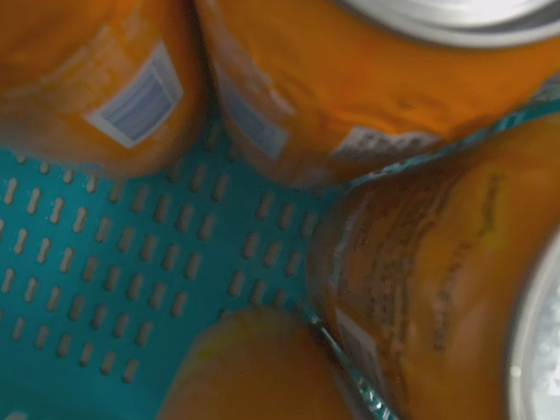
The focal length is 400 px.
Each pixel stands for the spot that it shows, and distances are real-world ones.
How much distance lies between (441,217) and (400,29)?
1.14 inches

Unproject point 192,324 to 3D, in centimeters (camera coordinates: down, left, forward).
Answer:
(4.1, 3.3, 14.9)

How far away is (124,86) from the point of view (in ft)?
0.231

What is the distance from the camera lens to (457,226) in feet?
0.199

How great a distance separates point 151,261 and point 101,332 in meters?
0.032

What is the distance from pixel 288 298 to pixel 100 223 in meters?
0.075

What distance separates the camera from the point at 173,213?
148mm

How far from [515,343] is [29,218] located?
15.2 cm

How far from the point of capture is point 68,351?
0.471ft

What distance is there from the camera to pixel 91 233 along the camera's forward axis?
14.5cm

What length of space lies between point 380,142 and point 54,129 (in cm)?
5.5

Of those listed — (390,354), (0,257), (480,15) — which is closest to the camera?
(480,15)

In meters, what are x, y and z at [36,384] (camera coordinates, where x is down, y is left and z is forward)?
(0.061, 0.091, 0.141)

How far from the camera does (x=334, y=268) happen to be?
0.102 meters

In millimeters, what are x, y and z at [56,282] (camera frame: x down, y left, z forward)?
(25, 83, 143)

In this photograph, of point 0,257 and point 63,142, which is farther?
point 0,257

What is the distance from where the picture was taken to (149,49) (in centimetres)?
6.9

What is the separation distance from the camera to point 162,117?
0.310 feet

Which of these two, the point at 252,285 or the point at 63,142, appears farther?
the point at 252,285

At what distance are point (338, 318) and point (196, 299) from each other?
0.228 ft

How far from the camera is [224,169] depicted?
151 mm

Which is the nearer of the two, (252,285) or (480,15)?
(480,15)

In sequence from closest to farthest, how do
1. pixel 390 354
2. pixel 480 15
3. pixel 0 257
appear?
pixel 480 15 < pixel 390 354 < pixel 0 257
